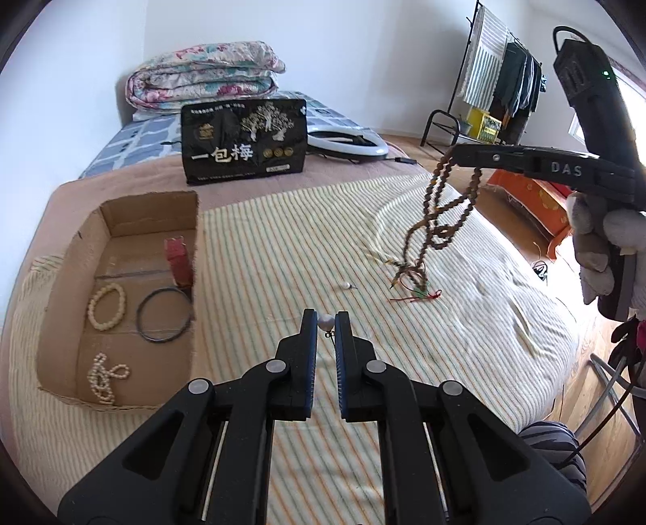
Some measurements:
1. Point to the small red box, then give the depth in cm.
x=177, y=258, 21.1 centimeters
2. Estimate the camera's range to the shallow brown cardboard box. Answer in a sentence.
By my estimate, the shallow brown cardboard box is 24.8 centimeters from the camera.
